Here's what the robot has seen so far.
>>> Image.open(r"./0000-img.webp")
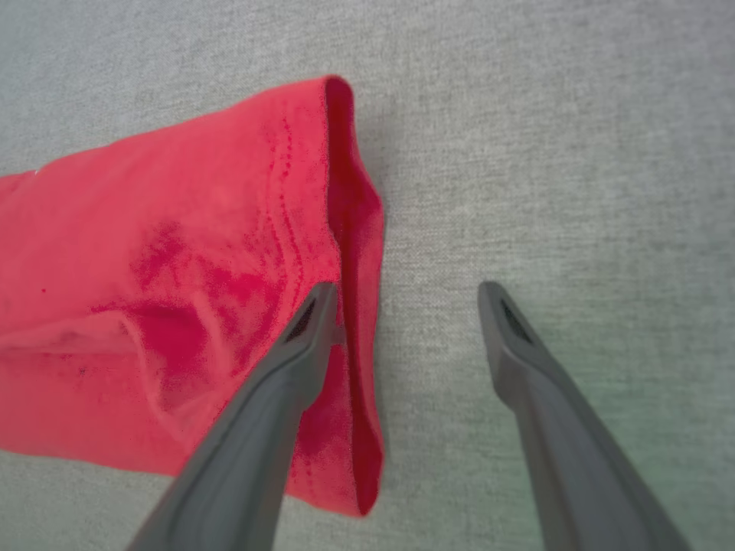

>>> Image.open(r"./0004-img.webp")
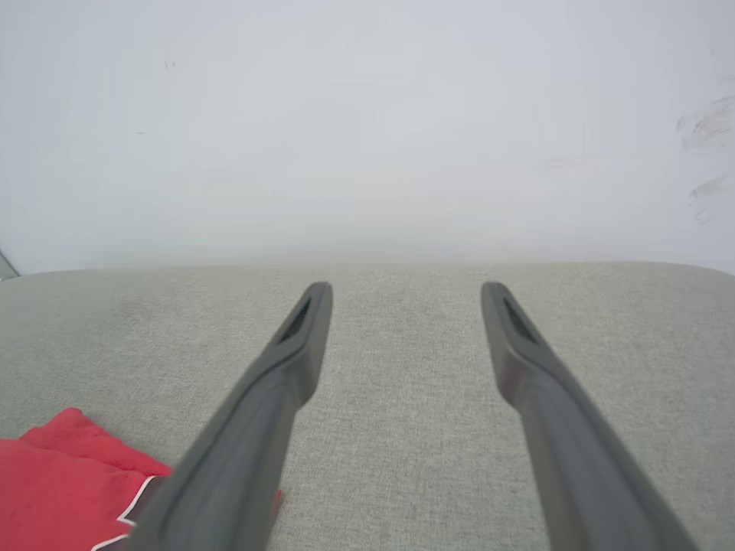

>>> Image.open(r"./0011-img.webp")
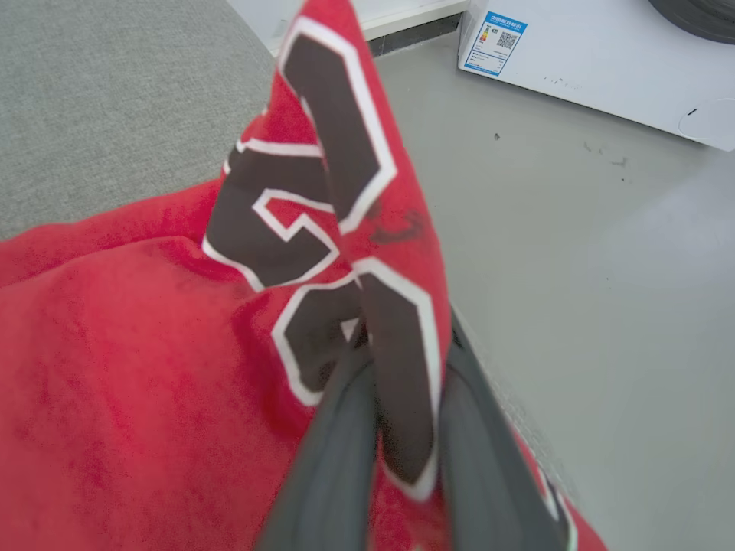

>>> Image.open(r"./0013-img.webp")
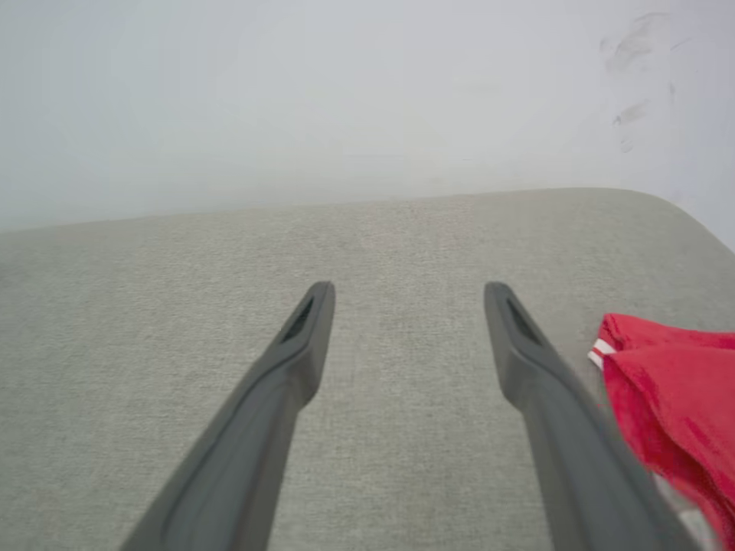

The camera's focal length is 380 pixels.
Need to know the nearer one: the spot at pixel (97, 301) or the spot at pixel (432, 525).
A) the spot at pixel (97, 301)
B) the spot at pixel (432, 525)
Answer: B) the spot at pixel (432, 525)
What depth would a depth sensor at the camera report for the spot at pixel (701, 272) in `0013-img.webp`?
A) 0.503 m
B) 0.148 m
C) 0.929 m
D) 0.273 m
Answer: D) 0.273 m
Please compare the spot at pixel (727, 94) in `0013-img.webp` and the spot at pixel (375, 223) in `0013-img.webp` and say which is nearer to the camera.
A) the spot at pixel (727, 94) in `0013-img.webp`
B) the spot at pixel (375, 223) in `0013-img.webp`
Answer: B) the spot at pixel (375, 223) in `0013-img.webp`
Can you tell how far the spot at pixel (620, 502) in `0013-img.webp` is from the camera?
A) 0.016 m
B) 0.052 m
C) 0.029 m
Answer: B) 0.052 m
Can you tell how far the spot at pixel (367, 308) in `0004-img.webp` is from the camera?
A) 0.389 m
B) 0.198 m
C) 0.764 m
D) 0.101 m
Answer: A) 0.389 m
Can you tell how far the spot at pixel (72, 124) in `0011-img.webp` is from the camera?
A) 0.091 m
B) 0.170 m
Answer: B) 0.170 m
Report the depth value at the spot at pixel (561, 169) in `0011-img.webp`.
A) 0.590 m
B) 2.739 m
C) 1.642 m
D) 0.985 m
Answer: A) 0.590 m
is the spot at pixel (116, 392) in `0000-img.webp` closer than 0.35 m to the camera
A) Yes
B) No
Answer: A) Yes
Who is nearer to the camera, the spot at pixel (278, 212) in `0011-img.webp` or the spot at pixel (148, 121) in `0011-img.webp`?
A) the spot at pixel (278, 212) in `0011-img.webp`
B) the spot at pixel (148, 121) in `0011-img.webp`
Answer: A) the spot at pixel (278, 212) in `0011-img.webp`
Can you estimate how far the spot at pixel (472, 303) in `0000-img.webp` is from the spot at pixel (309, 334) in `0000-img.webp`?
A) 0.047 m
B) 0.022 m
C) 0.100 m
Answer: A) 0.047 m
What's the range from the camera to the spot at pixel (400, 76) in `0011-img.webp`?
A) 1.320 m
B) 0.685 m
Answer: B) 0.685 m
